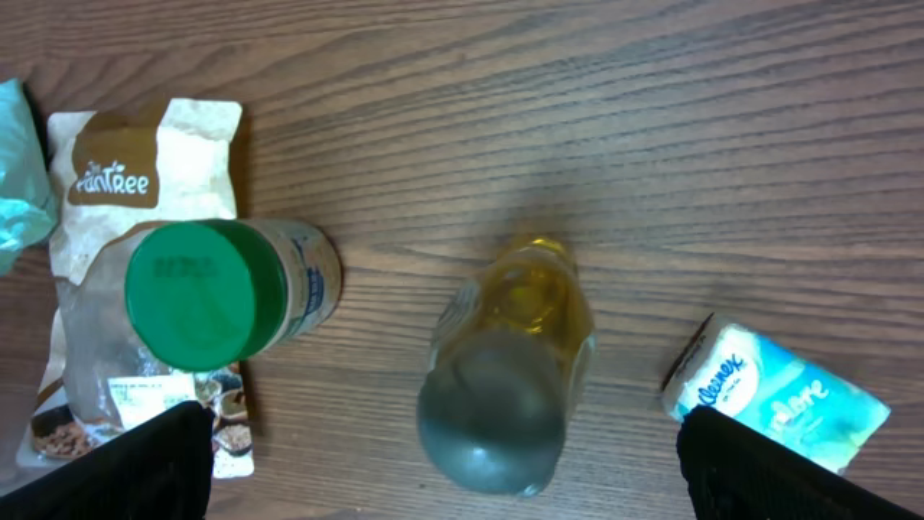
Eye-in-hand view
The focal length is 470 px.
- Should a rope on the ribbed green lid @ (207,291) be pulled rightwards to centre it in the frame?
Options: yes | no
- yes
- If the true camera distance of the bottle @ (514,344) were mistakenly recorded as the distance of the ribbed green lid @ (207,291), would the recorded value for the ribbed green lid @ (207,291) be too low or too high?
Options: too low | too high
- too low
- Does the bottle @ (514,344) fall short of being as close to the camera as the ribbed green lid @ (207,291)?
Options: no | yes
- no
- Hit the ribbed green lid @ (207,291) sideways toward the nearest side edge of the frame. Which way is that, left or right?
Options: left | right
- left
